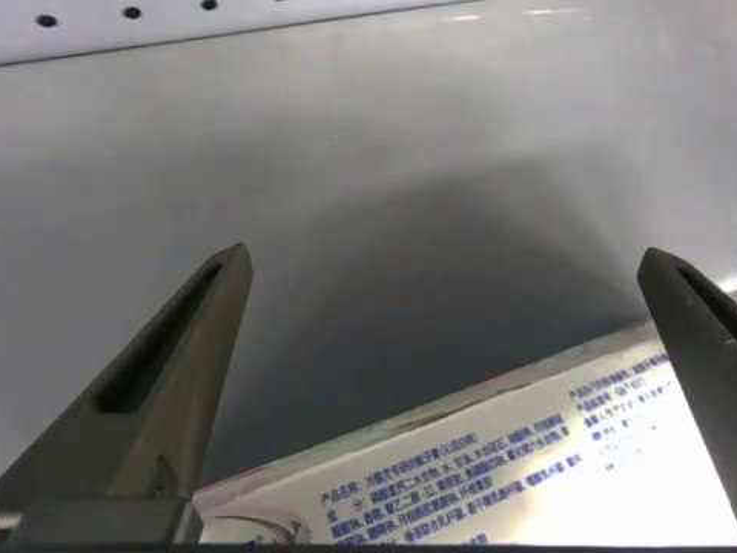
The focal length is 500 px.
Between the point at (300, 220) and the point at (410, 33), what's closest to the camera? -> The point at (300, 220) is closer to the camera.
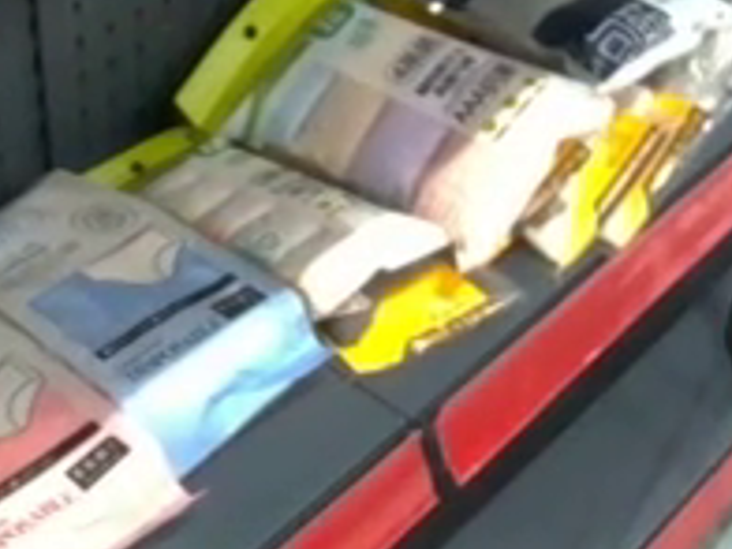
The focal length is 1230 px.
Between the soft packets at (102, 390) and the point at (319, 218), what's closest to the camera? -> The soft packets at (102, 390) is closer to the camera.
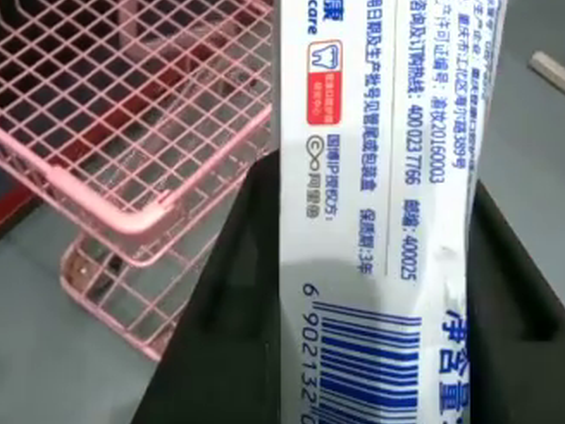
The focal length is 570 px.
Between the point at (0, 207) and the point at (538, 74), what's closest to the camera? -> The point at (0, 207) is closer to the camera.
